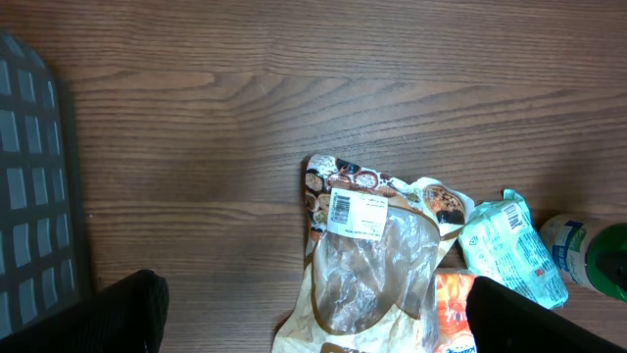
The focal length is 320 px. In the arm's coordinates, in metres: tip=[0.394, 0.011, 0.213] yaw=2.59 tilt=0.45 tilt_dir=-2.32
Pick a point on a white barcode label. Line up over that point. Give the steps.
White barcode label: pixel (358, 210)
Going straight down, the gripper lands at: (292, 208)
Offset right in the image ≈ 0.054 m
Offset up in the image ≈ 0.004 m
Image right, in the arm's axes = (cos(yaw), sin(yaw)) = (cos(2.59), sin(2.59)) = (-0.852, 0.524)
Image up, in the arm's axes = (-sin(yaw), cos(yaw)) = (-0.524, -0.852)
Move = offset right · image right + offset up · image up = 0.054 · (-0.852, 0.524) + 0.004 · (-0.524, -0.852) = (-0.048, 0.025) m
New position = tip + move = (0.394, 0.011) + (-0.048, 0.025) = (0.346, 0.036) m
Length of the move = √((-0.048)² + 0.025²) = 0.054 m
Already lined up (within 0.02 m)? 0.054 ≥ 0.02, so no
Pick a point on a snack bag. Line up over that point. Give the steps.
Snack bag: pixel (384, 221)
Going straight down, the gripper lands at: (292, 208)
Offset right in the image ≈ 0.076 m
Offset up in the image ≈ -0.005 m
Image right, in the arm's axes = (cos(yaw), sin(yaw)) = (cos(2.59), sin(2.59)) = (-0.852, 0.524)
Image up, in the arm's axes = (-sin(yaw), cos(yaw)) = (-0.524, -0.852)
Move = offset right · image right + offset up · image up = 0.076 · (-0.852, 0.524) + (-0.005) · (-0.524, -0.852) = (-0.062, 0.044) m
New position = tip + move = (0.394, 0.011) + (-0.062, 0.044) = (0.332, 0.055) m
Length of the move = √((-0.062)² + 0.044²) = 0.076 m
Already lined up (within 0.02 m)? 0.076 ≥ 0.02, so no
